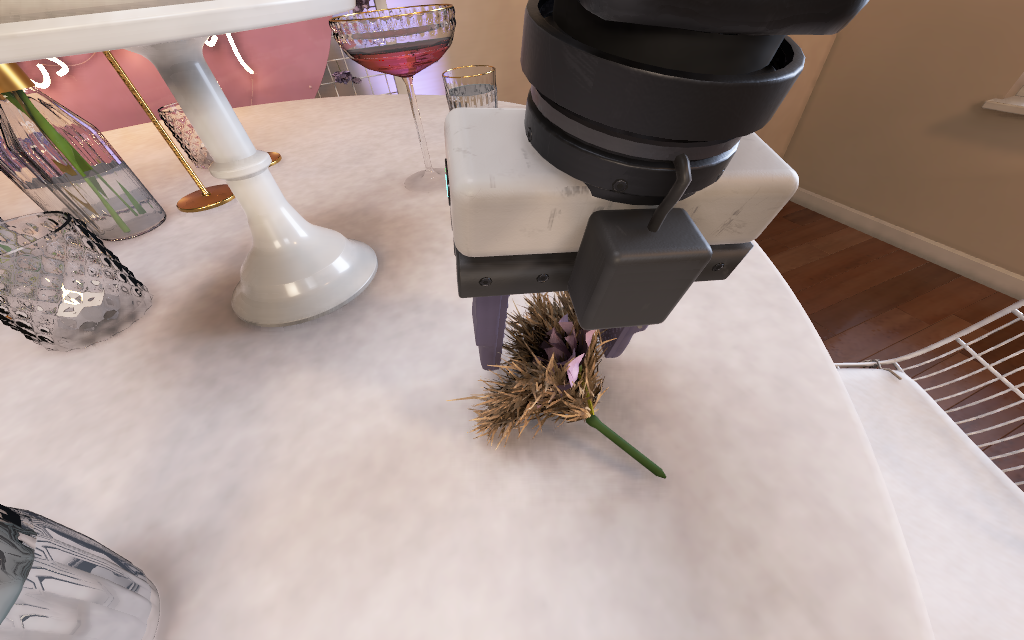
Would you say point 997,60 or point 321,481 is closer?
point 321,481

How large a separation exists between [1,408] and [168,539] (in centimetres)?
21.3

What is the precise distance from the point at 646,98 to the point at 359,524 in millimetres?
219

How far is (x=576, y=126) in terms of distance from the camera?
0.089 meters

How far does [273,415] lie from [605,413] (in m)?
0.219

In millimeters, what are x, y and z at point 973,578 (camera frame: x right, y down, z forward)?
(537, 301, 417)

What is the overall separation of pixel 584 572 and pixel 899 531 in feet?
0.492

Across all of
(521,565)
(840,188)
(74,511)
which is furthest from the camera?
(840,188)

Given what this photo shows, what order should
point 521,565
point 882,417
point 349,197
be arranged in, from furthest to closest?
point 882,417, point 349,197, point 521,565

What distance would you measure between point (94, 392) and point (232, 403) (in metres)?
0.118

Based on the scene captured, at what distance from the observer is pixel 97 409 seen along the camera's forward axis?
0.840 feet

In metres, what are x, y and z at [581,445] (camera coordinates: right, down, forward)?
(0.041, 0.073, 0.209)

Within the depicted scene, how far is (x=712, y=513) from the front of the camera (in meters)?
0.179

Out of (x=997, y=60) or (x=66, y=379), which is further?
(x=997, y=60)

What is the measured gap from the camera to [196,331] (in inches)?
12.14

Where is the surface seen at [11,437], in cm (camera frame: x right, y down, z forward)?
(-34.1, 8.0, 24.4)

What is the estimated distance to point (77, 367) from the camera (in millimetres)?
288

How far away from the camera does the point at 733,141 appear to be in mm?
92

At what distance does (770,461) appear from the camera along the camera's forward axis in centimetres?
19.5

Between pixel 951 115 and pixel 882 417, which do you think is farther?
pixel 951 115

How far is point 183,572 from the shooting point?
178 millimetres

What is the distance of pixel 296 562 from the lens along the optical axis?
7.00 inches

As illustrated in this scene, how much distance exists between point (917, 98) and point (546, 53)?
2846 millimetres
